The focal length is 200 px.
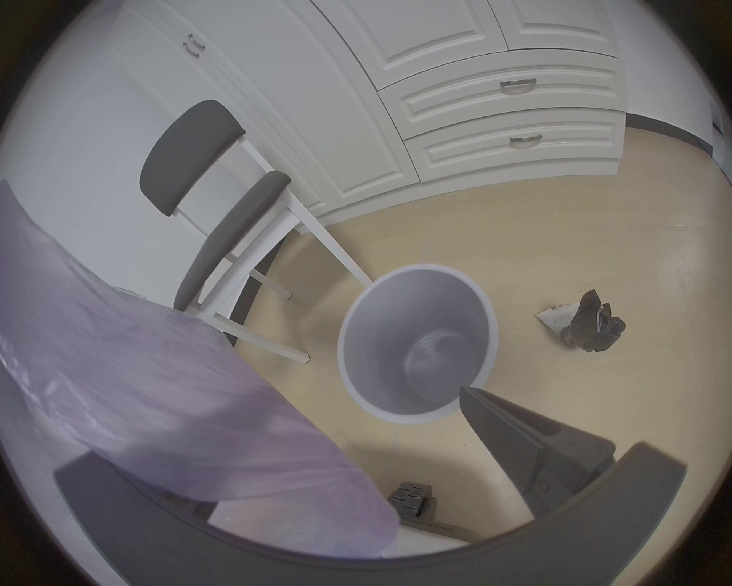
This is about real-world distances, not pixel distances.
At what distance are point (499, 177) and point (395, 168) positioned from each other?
392 mm

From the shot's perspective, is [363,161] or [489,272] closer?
[489,272]

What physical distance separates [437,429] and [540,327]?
0.318 metres

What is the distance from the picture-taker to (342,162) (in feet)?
2.256

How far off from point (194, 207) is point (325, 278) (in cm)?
84.4

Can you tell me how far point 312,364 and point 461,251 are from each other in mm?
596

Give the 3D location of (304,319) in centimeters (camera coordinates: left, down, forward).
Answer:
(24.6, 10.1, 76.2)

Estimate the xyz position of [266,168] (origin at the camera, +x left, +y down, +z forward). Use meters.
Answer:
(0.327, -0.410, 0.538)

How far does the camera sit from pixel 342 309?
26.92 inches

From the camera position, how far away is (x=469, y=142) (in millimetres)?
500

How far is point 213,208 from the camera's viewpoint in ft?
2.907

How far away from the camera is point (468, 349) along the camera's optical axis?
402mm

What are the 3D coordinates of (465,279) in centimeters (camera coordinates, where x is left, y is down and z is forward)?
(-13.4, -1.9, 25.0)

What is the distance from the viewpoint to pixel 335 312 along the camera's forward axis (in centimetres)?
69.1

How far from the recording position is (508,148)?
466 mm

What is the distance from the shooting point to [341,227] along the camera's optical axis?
97.6 centimetres

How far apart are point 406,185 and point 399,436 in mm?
837

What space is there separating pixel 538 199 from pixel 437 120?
410mm

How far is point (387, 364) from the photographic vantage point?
0.402 metres

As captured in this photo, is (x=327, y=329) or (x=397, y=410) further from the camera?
(x=327, y=329)

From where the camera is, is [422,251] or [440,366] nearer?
[440,366]

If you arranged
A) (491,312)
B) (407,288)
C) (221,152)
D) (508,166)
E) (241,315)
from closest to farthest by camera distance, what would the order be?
(491,312) → (407,288) → (221,152) → (508,166) → (241,315)

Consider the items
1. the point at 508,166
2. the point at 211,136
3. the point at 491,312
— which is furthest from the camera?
the point at 508,166
